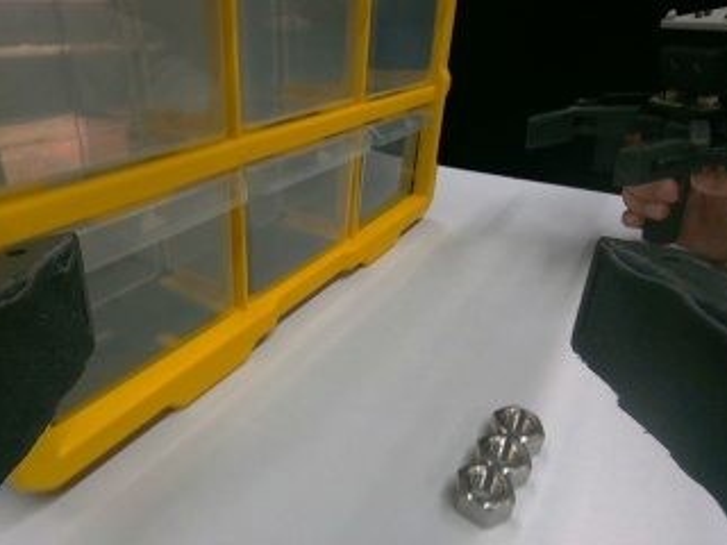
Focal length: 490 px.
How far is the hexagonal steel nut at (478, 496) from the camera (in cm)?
18.9
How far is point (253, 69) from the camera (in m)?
0.232
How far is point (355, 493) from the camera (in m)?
0.201
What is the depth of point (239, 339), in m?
0.265
